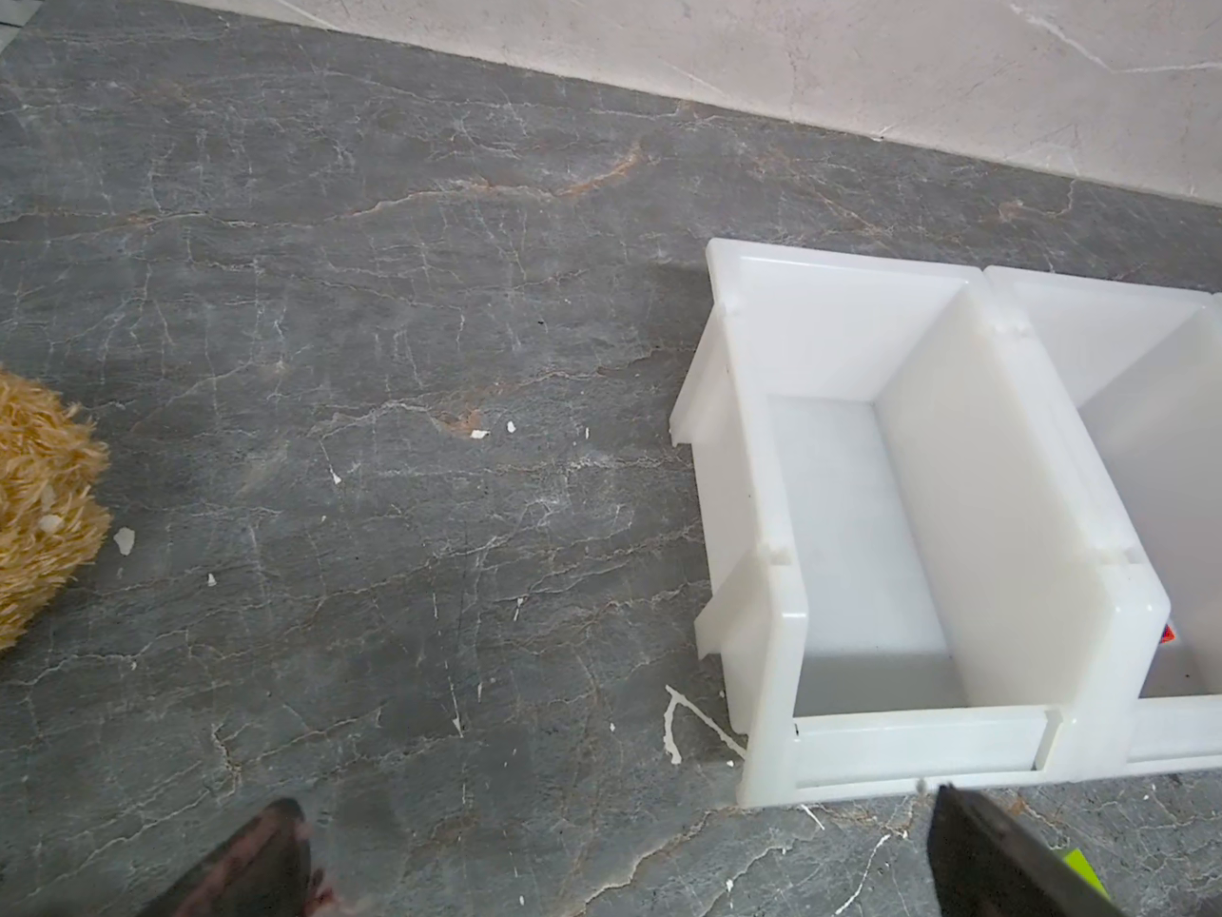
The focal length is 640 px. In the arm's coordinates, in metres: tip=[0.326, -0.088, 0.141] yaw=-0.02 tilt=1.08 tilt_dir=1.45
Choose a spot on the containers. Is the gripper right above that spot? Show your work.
Containers: pixel (918, 730)
Where the gripper would land: (553, 904)
Offset right in the picture: about 0.108 m
Offset up in the picture: about 0.042 m
Picture right, in the arm's axes = (cos(yaw), sin(yaw)) = (cos(-0.02), sin(-0.02)) = (1.000, -0.020)
Picture up, in the arm's axes = (-sin(yaw), cos(yaw)) = (0.020, 1.000)
Move = offset right * picture right + offset up * picture up = 0.108 * (1.000, -0.020) + 0.042 * (0.020, 1.000) = (0.109, 0.040) m
Target = tip + move = (0.326, -0.088) + (0.109, 0.040) = (0.435, -0.048) m
Distance to move = sqrt(0.109^2 + 0.040^2) = 0.116 m
Lined up (within 0.02 m)? 0.116 >= 0.02, so no
